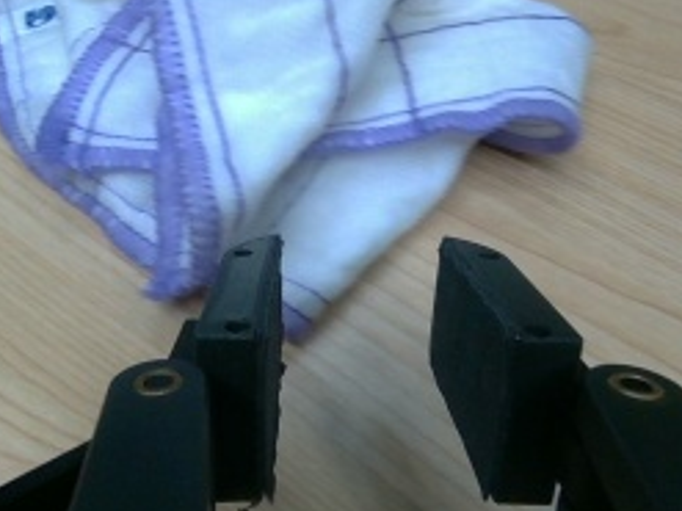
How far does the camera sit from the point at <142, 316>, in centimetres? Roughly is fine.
Looks like 14 centimeters.
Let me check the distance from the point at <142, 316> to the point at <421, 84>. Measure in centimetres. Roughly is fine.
approx 9 centimeters
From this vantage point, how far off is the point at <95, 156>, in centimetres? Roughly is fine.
It's roughly 15 centimeters from the lens.
